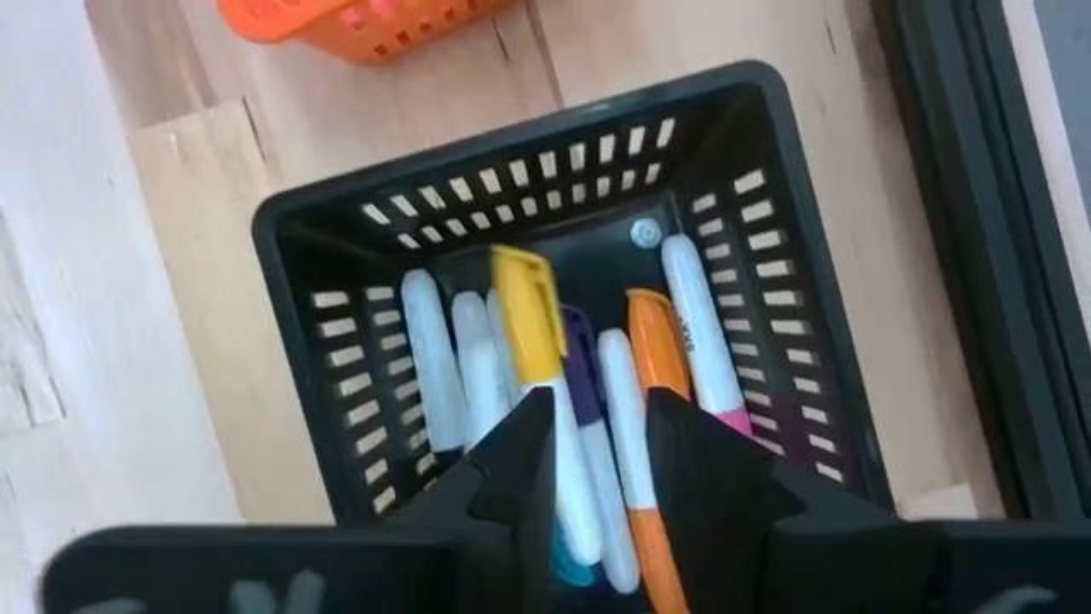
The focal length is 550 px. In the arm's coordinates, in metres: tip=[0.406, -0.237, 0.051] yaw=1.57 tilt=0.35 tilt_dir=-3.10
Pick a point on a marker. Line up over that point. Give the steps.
Marker: at (524, 282)
Spot straight below the gripper: (588, 375)
Gap right in the picture ≈ -0.017 m
Gap up in the picture ≈ 0.025 m
Picture right, in the arm's axes = (cos(yaw), sin(yaw)) = (cos(1.57), sin(1.57)) = (0.001, 1.000)
Picture up, in the arm's axes = (-sin(yaw), cos(yaw)) = (-1.000, 0.001)
Move = gap right × picture right + gap up × picture up = -0.017 × (0.001, 1.000) + 0.025 × (-1.000, 0.001) = (-0.025, -0.017) m
Goal = tip + move = (0.406, -0.237) + (-0.025, -0.017) = (0.381, -0.254) m
Length of the move = √((-0.025)² + (-0.017)²) = 0.030 m
Already lined up (within 0.02 m)? 0.030 ≥ 0.02, so no
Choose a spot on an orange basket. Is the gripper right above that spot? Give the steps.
Orange basket: at (365, 31)
Spot straight below the gripper: (588, 375)
Gap right in the picture ≈ -0.055 m
Gap up in the picture ≈ 0.084 m
Picture right, in the arm's axes = (cos(yaw), sin(yaw)) = (cos(1.57), sin(1.57)) = (0.001, 1.000)
Picture up, in the arm's axes = (-sin(yaw), cos(yaw)) = (-1.000, 0.001)
Move = gap right × picture right + gap up × picture up = -0.055 × (0.001, 1.000) + 0.084 × (-1.000, 0.001) = (-0.084, -0.055) m
Goal = tip + move = (0.406, -0.237) + (-0.084, -0.055) = (0.322, -0.292) m
Length of the move = √((-0.084)² + (-0.055)²) = 0.100 m
Lined up (within 0.02 m)? 0.100 ≥ 0.02, so no
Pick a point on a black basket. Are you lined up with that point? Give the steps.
Black basket: at (675, 154)
Spot straight below the gripper: (588, 375)
Gap right in the picture ≈ 0.020 m
Gap up in the picture ≈ 0.056 m
Picture right, in the arm's axes = (cos(yaw), sin(yaw)) = (cos(1.57), sin(1.57)) = (0.001, 1.000)
Picture up, in the arm's axes = (-sin(yaw), cos(yaw)) = (-1.000, 0.001)
Move = gap right × picture right + gap up × picture up = 0.020 × (0.001, 1.000) + 0.056 × (-1.000, 0.001) = (-0.056, 0.020) m
Goal = tip + move = (0.406, -0.237) + (-0.056, 0.020) = (0.350, -0.217) m
Length of the move = √((-0.056)² + 0.020²) = 0.059 m
Lined up (within 0.02 m)? 0.059 ≥ 0.02, so no
